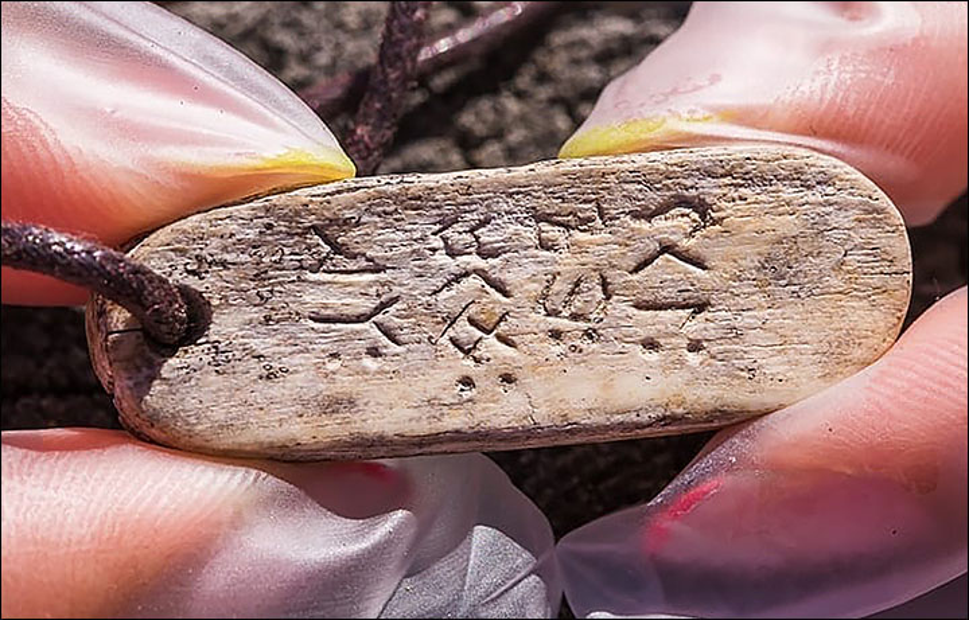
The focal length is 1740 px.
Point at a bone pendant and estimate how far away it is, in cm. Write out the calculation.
Pixel: (512, 308)
Endpoints: (94, 355), (909, 261)
Size in pixels = sqrt((909 - 94)**2 + (355 - 261)**2) = 820 px
Physical size ~ 5.1 cm
Depth = focal length * physical size / size in pixels = 1740 * 5.1 / 820 = 10.8 cm
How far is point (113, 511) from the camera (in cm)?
10.7
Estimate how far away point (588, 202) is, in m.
0.109
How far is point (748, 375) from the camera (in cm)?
11.0
